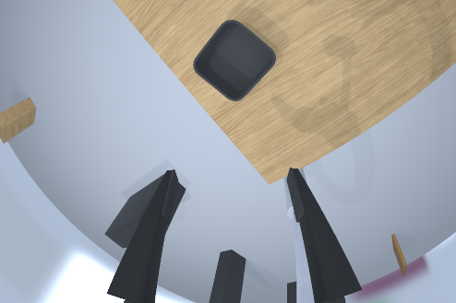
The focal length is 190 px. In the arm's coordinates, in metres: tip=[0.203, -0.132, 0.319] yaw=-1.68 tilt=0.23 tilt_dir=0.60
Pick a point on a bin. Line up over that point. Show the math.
Bin: pixel (234, 60)
Going straight down, the gripper lands at: (251, 87)
Gap right in the image ≈ -0.045 m
Gap up in the image ≈ 0.046 m
Image right, in the arm's axes = (cos(yaw), sin(yaw)) = (cos(-1.68), sin(-1.68)) = (-0.109, -0.994)
Image up, in the arm's axes = (-sin(yaw), cos(yaw)) = (0.994, -0.109)
Move = gap right × image right + gap up × image up = -0.045 × (-0.109, -0.994) + 0.046 × (0.994, -0.109) = (0.051, 0.040) m
Target = tip + move = (0.203, -0.132) + (0.051, 0.040) = (0.254, -0.092) m
Distance to move = √(0.051² + 0.040²) = 0.065 m
Already lined up (within 0.02 m)? 0.065 ≥ 0.02, so no
